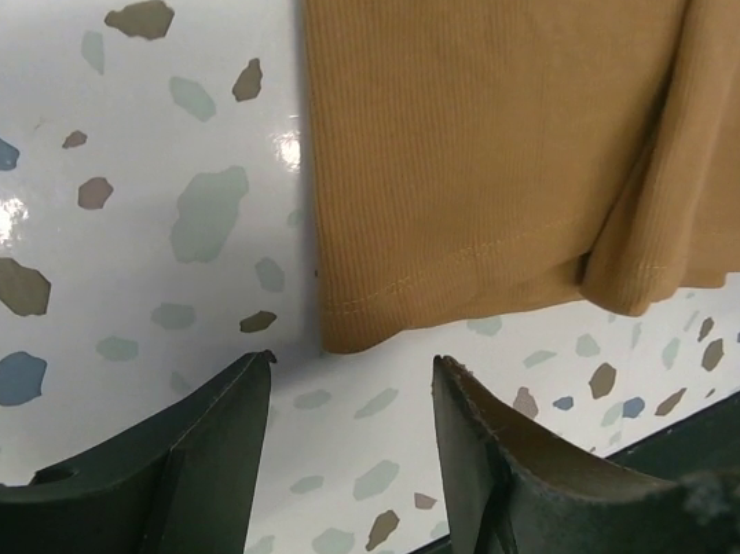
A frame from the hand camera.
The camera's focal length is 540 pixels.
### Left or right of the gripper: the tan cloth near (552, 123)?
Right.

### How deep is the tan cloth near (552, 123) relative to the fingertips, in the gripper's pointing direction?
Still 5.4 cm.

